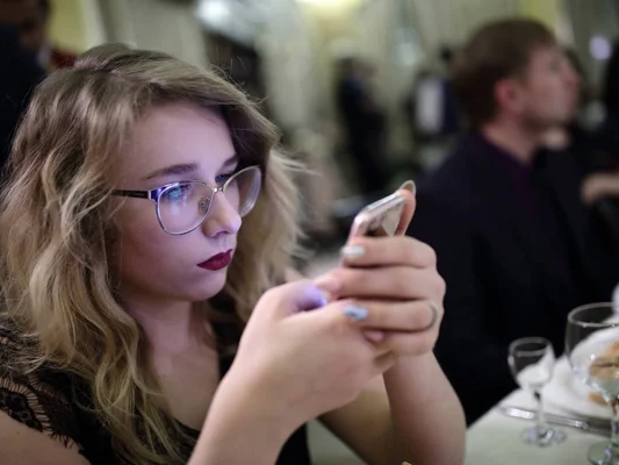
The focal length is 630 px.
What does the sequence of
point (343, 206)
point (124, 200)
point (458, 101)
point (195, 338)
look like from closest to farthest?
point (124, 200) < point (195, 338) < point (458, 101) < point (343, 206)

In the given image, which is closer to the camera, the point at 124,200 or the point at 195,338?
the point at 124,200

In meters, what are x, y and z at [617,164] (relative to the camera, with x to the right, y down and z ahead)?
(1.57, -0.35, 3.20)

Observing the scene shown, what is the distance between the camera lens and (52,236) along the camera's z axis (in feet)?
2.79

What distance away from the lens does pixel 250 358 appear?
61 centimetres

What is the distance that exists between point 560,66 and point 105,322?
1.84 m

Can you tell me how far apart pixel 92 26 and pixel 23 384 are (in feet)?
9.46

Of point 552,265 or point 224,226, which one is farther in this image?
point 552,265

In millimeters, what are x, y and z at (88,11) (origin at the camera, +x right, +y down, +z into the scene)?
(-1143, -1146, 3285)

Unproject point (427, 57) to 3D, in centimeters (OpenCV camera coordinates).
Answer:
(131, -193, 695)

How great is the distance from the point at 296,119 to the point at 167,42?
9.97ft

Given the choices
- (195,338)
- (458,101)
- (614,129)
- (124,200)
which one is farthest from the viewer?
(614,129)

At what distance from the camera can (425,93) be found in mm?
6595

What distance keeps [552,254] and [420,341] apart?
4.77 feet

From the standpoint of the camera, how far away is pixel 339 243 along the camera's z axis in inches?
200

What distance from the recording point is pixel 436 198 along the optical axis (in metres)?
1.84

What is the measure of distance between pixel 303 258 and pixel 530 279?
813mm

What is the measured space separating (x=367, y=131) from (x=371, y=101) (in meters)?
0.34

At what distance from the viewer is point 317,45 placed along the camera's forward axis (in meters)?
7.15

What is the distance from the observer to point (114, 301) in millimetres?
890

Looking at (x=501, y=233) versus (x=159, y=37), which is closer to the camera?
(x=501, y=233)

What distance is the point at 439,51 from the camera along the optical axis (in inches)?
266

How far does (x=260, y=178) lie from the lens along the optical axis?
1.01 metres
